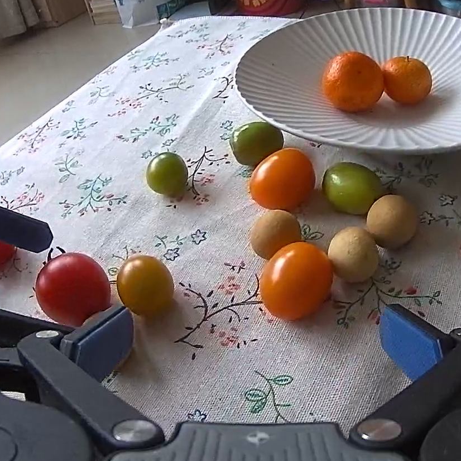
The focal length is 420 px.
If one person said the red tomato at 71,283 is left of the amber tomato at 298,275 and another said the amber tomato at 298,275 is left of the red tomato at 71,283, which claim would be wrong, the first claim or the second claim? the second claim
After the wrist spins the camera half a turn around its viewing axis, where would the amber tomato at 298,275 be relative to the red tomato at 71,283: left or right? left
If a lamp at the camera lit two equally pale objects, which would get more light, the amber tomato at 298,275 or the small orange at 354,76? the amber tomato
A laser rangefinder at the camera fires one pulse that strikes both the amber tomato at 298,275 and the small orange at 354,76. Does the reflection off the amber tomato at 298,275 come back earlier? yes
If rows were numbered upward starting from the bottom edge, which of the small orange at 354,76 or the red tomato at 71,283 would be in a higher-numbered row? the small orange
